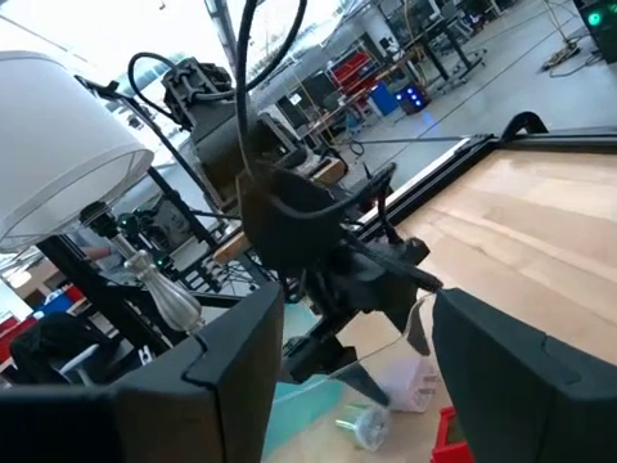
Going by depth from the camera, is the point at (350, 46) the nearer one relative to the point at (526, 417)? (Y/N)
N
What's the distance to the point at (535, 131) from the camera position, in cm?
67.6 centimeters
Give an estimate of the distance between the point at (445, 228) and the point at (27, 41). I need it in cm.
376.0 centimeters
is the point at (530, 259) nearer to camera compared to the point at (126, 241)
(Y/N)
Y
